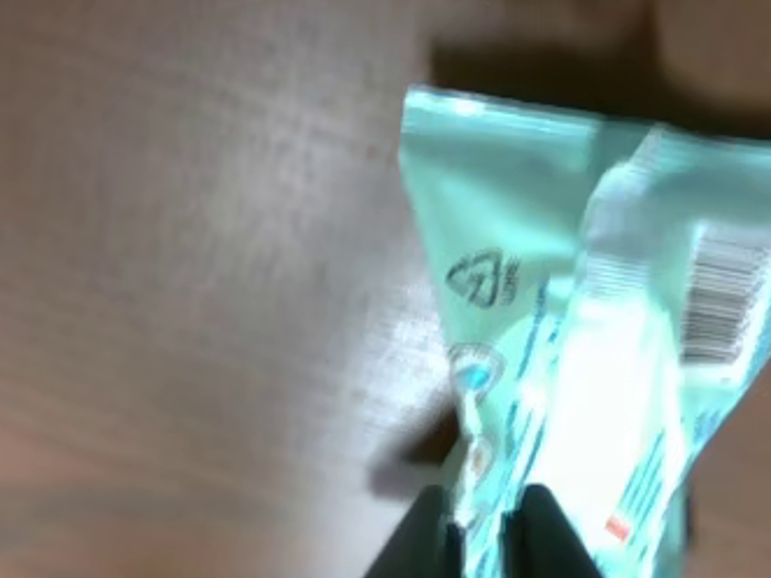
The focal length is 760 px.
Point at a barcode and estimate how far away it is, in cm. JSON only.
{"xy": [737, 255], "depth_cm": 13.2}
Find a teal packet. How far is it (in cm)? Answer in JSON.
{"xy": [632, 241], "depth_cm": 13.0}
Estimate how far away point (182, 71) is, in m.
0.141
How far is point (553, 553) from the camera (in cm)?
7.3
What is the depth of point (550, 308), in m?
0.130
